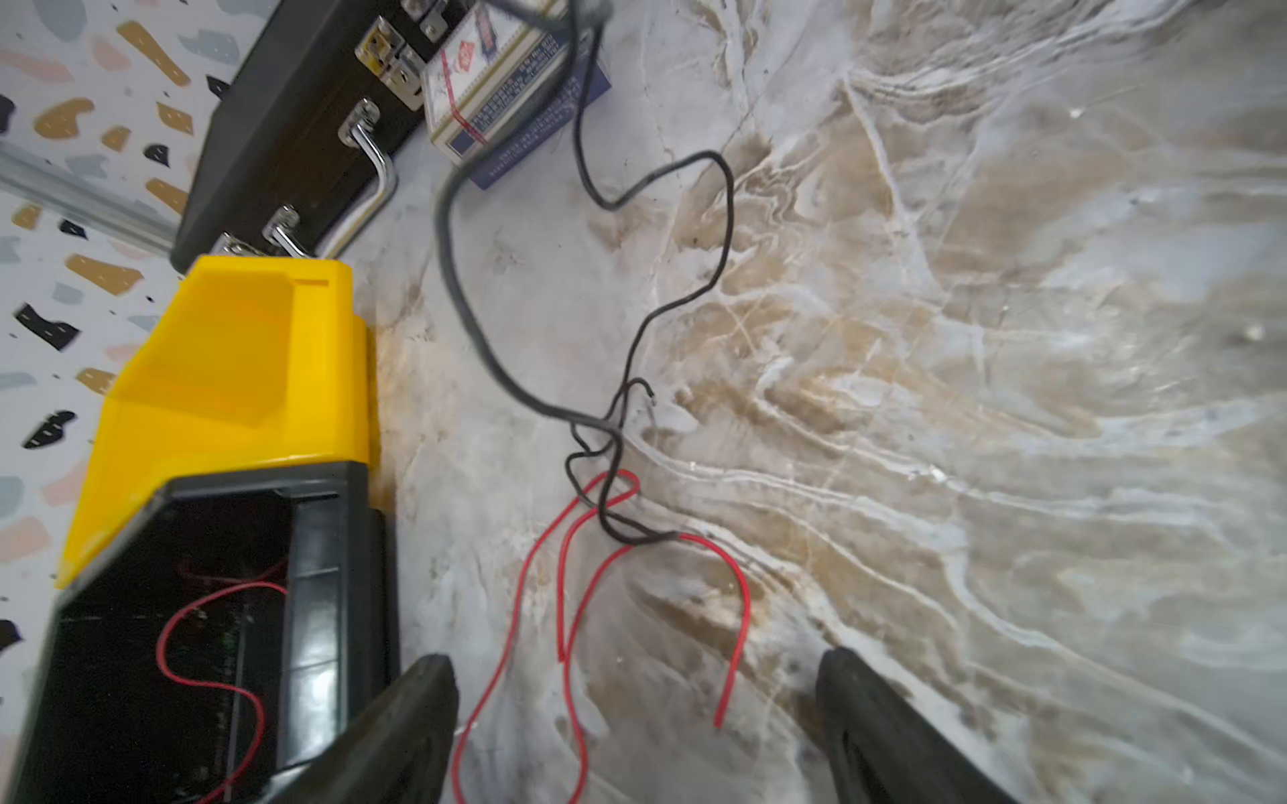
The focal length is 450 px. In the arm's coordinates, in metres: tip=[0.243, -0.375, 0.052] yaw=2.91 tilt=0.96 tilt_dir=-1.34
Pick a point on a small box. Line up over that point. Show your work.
Small box: at (498, 59)
Going straight down, the gripper lands at: (711, 652)
Offset right in the image ≈ -0.068 m
Offset up in the image ≈ 0.226 m
Image right, in the arm's axes = (cos(yaw), sin(yaw)) = (cos(2.91), sin(2.91)) = (-0.973, 0.230)
Image up, in the arm's axes = (-sin(yaw), cos(yaw)) = (-0.230, -0.973)
Move = offset right × image right + offset up × image up = -0.068 × (-0.973, 0.230) + 0.226 × (-0.230, -0.973) = (0.014, -0.236) m
Target = tip + move = (0.243, -0.375) + (0.014, -0.236) = (0.257, -0.611) m
Distance to move = √(0.014² + (-0.236)²) = 0.236 m
Lined up before the move (within 0.02 m)? 0.236 ≥ 0.02, so no
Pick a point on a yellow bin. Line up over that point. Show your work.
Yellow bin: at (238, 389)
Going straight down, the gripper lands at: (711, 652)
Offset right in the image ≈ -0.297 m
Offset up in the image ≈ 0.130 m
Image right, in the arm's axes = (cos(yaw), sin(yaw)) = (cos(2.91), sin(2.91)) = (-0.973, 0.230)
Image up, in the arm's axes = (-sin(yaw), cos(yaw)) = (-0.230, -0.973)
Move = offset right × image right + offset up × image up = -0.297 × (-0.973, 0.230) + 0.130 × (-0.230, -0.973) = (0.259, -0.195) m
Target = tip + move = (0.243, -0.375) + (0.259, -0.195) = (0.502, -0.570) m
Distance to move = √(0.259² + (-0.195)²) = 0.324 m
Lined up before the move (within 0.02 m)? 0.324 ≥ 0.02, so no
